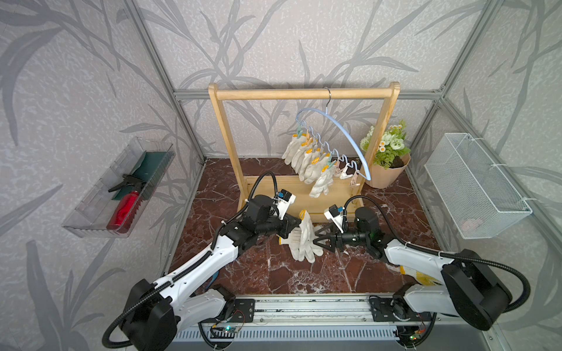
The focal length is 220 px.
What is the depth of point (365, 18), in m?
0.764
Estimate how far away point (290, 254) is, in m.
0.877
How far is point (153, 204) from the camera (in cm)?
86.0
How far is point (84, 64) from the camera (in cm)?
57.8
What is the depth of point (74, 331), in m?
0.555
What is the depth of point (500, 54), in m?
0.712
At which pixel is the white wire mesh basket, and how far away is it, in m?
(485, 205), 0.626 m
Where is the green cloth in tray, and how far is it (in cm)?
(146, 170), 73.8 cm
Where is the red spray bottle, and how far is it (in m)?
(121, 218), 0.571 m
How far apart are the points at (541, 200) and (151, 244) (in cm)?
129.3
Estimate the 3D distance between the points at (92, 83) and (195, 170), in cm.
64.9
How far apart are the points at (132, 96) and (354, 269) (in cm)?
103.1
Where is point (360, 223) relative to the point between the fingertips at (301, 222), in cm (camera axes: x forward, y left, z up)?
-8.0, -18.5, 1.2
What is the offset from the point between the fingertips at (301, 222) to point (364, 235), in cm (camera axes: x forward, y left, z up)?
-8.1, -19.9, -2.6
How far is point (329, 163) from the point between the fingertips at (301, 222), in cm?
23.1
